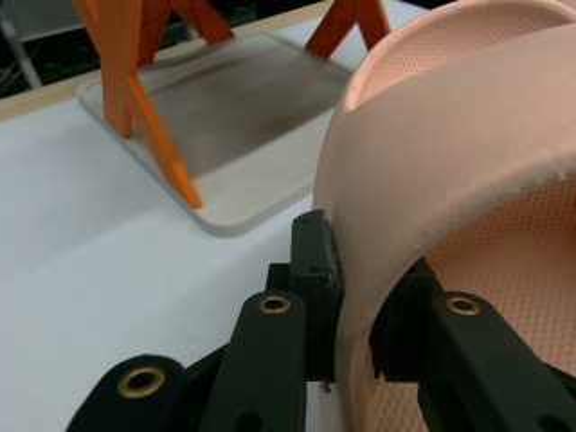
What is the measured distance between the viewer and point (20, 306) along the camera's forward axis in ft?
0.763

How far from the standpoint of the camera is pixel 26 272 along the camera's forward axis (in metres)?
0.249

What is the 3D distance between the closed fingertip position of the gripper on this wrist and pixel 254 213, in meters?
0.161

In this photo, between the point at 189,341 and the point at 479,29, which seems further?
the point at 189,341

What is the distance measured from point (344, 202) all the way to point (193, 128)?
10.82 inches

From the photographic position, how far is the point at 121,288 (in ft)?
0.785

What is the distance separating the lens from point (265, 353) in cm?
6.0

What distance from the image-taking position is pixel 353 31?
52.1 cm

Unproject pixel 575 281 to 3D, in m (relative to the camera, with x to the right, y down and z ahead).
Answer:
(0.123, 0.028, 0.160)

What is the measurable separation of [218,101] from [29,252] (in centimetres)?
20.2

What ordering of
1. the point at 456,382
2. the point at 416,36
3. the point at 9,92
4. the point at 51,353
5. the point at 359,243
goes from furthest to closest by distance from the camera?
the point at 9,92 → the point at 51,353 → the point at 416,36 → the point at 359,243 → the point at 456,382

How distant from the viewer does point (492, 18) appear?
16.2 centimetres

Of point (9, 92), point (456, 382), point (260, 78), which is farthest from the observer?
point (9, 92)

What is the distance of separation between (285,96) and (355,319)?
0.334 m

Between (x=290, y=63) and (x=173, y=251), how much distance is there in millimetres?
267

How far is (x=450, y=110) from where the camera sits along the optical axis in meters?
0.080

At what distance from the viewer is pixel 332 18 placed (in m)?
0.395

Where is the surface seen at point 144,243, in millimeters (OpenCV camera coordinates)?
(-94, 18, 264)

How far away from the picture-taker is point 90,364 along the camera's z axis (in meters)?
0.208

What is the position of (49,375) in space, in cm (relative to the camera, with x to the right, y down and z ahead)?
(-12.1, 8.1, 20.4)

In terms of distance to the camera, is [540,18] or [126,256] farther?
[126,256]

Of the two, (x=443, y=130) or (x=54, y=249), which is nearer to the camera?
(x=443, y=130)

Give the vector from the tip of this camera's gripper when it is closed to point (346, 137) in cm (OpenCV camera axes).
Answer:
(0.2, -3.1, 0.6)

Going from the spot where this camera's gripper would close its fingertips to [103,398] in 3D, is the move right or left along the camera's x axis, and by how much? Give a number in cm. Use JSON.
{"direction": "left", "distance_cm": 4.2}

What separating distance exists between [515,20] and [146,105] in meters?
0.207

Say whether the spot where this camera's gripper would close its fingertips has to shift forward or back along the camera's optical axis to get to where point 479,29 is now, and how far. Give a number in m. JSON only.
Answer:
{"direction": "forward", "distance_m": 0.049}

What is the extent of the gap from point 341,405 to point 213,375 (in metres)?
0.030
